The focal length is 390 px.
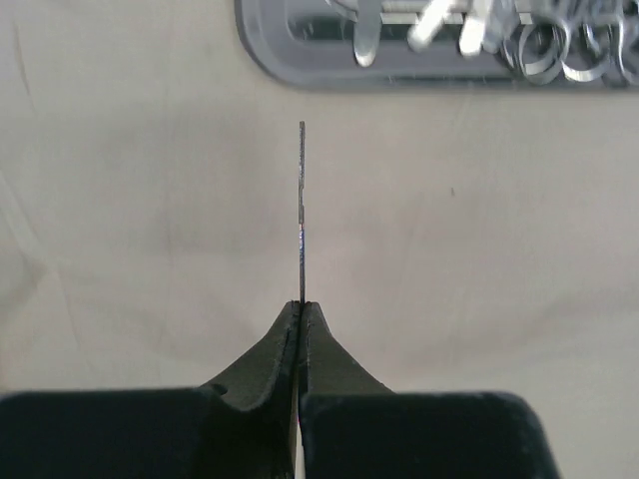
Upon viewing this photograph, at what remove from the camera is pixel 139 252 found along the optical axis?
0.223 metres

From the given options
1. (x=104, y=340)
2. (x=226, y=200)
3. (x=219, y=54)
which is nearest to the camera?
(x=219, y=54)

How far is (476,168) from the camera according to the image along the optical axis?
8.20 inches

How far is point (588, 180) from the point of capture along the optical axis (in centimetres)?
21.0

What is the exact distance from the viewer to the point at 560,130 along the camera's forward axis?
0.202 m

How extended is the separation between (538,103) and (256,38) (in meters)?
0.147

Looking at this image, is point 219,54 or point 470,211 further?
point 470,211

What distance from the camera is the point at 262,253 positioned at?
22.3cm

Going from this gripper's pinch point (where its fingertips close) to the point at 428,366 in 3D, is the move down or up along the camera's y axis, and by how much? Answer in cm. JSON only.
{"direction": "down", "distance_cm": 5.3}

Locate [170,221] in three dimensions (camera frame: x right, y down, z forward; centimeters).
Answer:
(-8.7, -1.2, 21.8)

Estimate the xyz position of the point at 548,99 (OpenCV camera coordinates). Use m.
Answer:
(0.114, -0.074, 0.197)

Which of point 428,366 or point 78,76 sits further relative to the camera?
point 428,366

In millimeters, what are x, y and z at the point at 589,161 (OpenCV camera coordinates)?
(142, -44, 207)

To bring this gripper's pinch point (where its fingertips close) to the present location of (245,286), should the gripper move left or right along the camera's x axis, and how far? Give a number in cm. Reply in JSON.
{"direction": "left", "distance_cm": 3.9}

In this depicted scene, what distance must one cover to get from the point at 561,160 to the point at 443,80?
0.078 m

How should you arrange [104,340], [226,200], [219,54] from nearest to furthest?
[219,54] < [226,200] < [104,340]

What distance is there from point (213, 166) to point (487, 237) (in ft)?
0.515

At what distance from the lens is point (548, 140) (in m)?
0.204

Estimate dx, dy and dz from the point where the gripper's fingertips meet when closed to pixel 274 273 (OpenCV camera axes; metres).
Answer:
(-0.022, -0.006, 0.078)

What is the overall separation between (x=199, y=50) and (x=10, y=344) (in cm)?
21.4

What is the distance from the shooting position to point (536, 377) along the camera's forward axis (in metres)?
0.246

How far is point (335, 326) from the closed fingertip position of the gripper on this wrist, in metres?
0.092

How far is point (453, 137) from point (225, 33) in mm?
127

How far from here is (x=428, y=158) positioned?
207 millimetres

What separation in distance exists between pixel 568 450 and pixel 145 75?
0.350 meters

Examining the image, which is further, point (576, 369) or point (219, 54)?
point (576, 369)

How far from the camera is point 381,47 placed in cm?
18.9
